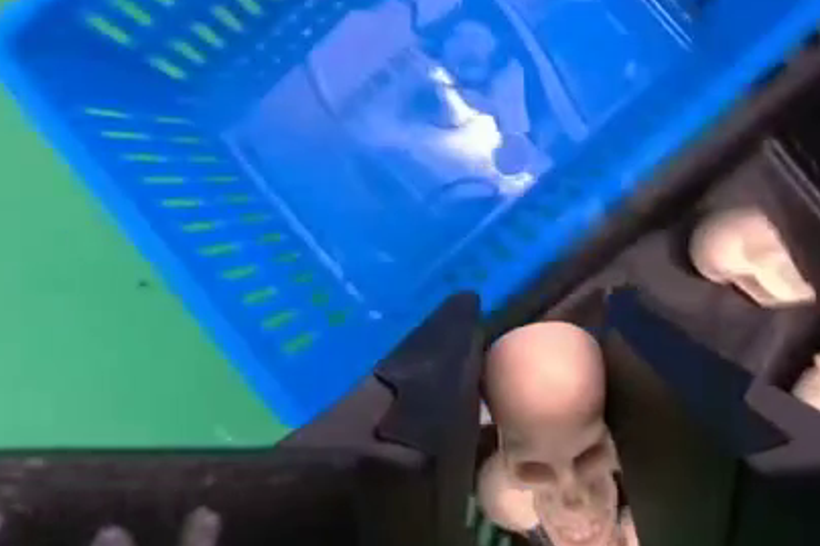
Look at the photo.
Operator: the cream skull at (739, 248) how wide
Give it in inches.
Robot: 0.8 inches
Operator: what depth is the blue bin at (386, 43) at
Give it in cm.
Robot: 19.0 centimeters
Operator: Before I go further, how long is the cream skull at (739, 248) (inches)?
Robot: 1.2 inches
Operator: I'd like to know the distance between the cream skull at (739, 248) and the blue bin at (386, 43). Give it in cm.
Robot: 11.4 centimeters
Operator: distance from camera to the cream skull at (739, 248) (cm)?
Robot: 17.7 centimeters
